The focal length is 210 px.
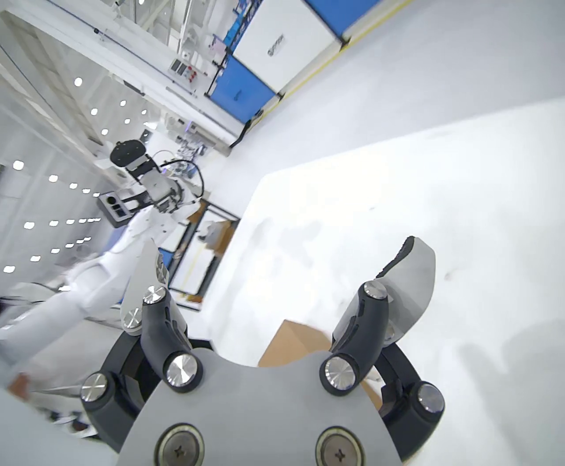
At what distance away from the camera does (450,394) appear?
18.3cm

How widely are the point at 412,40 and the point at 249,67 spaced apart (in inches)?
91.84

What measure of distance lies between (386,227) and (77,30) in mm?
4295

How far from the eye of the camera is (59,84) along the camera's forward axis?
3.499 meters

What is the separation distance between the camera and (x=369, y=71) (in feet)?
5.533

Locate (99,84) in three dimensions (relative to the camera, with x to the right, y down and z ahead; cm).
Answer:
(-362.0, -323.4, 438.9)

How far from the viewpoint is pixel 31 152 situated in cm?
376.0

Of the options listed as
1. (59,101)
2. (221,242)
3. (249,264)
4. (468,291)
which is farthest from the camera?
(59,101)

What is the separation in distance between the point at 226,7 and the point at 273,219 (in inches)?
186.34

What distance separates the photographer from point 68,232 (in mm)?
5184

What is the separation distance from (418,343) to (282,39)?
3.391 m

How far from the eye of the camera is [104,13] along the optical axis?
102.31 inches

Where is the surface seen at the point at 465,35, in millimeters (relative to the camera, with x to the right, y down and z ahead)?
(1175, -1151, 1027)

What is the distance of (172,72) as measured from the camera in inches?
132.88

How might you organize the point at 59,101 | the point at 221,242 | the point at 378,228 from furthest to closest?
the point at 59,101 → the point at 221,242 → the point at 378,228

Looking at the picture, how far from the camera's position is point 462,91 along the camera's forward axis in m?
0.959

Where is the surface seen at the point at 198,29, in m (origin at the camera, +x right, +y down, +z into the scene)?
(-1.258, -3.813, 3.735)

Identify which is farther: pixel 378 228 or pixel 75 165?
pixel 75 165

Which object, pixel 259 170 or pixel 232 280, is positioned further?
pixel 259 170

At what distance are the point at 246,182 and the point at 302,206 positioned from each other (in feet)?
9.033

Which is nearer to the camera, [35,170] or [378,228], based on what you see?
[378,228]

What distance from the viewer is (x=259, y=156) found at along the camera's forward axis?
3183 mm

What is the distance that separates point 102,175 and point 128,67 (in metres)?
3.513
